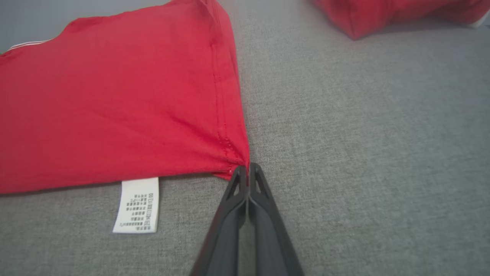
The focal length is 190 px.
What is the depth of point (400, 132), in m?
0.108
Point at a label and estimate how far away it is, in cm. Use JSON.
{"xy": [136, 219], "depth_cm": 10.8}
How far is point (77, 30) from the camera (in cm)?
28.2
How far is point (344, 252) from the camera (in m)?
0.085
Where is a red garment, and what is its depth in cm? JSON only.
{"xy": [121, 104], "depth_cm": 15.2}
